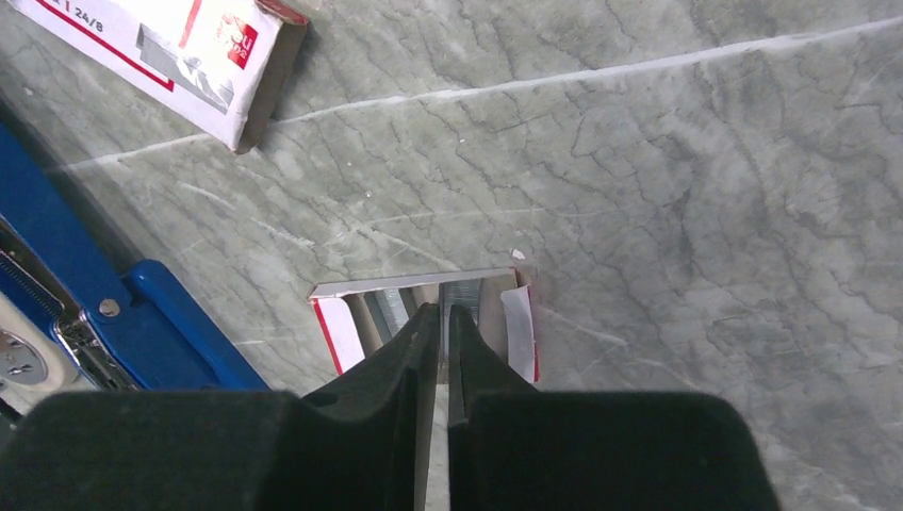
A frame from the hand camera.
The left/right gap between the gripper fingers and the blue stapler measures 4.2 inches to the left.
